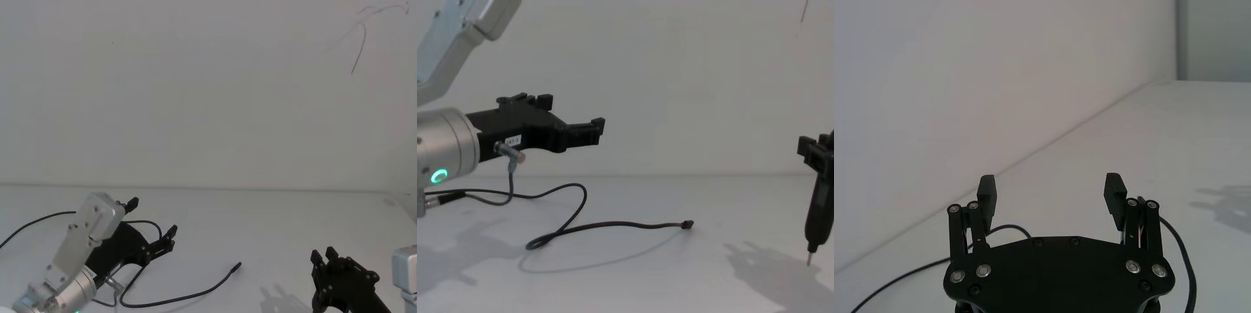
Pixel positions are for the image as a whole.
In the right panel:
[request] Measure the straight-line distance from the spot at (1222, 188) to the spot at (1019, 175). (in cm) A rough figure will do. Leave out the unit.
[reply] 35
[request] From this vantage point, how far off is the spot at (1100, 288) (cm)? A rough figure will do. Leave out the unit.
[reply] 10
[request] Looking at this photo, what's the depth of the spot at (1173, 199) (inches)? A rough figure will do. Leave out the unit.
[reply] 14
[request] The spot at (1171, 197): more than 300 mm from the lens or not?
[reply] Yes.
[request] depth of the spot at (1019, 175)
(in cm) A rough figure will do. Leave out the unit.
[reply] 54
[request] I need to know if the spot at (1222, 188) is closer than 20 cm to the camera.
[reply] No.
